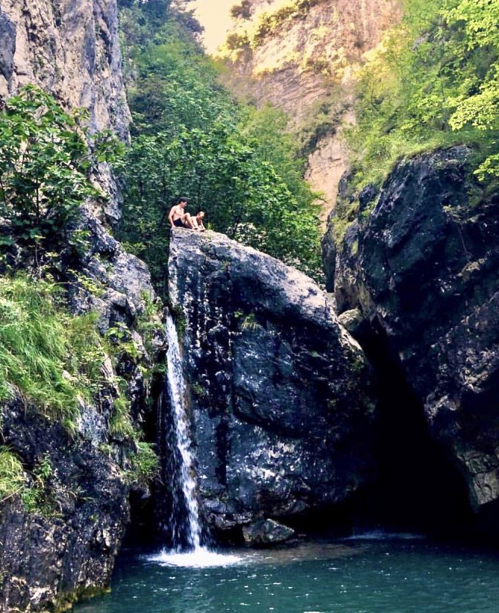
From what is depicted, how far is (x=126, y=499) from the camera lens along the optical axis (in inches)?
412

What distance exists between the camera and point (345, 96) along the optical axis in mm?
39112

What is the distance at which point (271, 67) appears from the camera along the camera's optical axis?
143 feet

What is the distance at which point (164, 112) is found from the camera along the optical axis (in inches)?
1117

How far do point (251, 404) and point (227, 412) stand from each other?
0.61 metres

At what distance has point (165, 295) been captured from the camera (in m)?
21.4

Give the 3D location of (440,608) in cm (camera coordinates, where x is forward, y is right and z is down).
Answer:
(864, 250, 396)

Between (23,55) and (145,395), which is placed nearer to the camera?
(145,395)

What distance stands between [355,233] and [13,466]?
1280 cm

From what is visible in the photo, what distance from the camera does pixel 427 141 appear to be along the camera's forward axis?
16107 millimetres

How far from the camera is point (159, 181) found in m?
21.8

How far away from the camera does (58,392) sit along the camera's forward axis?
9.31 m

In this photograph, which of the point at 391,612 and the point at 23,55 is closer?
the point at 391,612

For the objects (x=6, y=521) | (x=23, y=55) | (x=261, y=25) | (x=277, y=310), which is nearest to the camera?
(x=6, y=521)

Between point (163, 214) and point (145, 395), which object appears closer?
point (145, 395)

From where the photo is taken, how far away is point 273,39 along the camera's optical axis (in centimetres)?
4472

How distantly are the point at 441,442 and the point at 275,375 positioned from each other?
4035mm

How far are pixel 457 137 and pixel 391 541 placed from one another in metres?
9.24

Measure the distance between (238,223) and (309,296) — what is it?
7151 millimetres

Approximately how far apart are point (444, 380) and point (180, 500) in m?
6.35

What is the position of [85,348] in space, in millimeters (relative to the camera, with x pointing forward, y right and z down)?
(10870, -2642, 675)

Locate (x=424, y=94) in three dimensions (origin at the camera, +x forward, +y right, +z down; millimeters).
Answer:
(18183, 4676, -5687)

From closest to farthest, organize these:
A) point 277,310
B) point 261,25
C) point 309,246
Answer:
point 277,310, point 309,246, point 261,25
